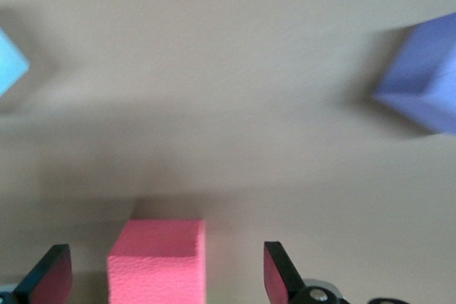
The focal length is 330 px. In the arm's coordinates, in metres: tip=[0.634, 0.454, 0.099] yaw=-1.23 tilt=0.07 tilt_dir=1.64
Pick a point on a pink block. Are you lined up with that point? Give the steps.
Pink block: pixel (156, 261)
Going straight down, the gripper lands at: (183, 192)
Offset right in the image ≈ -0.011 m
Offset up in the image ≈ -0.021 m
Image right, in the arm's axes = (cos(yaw), sin(yaw)) = (cos(-1.23), sin(-1.23)) = (0.334, -0.942)
Image up, in the arm's axes = (-sin(yaw), cos(yaw)) = (0.942, 0.334)
Move = offset right * image right + offset up * image up = -0.011 * (0.334, -0.942) + (-0.021) * (0.942, 0.334) = (-0.023, 0.003) m
Goal = tip + move = (0.634, 0.454) + (-0.023, 0.003) = (0.611, 0.457) m
Distance to move = sqrt((-0.023)^2 + 0.003^2) = 0.023 m
Lined up (within 0.02 m)? 0.023 >= 0.02, so no
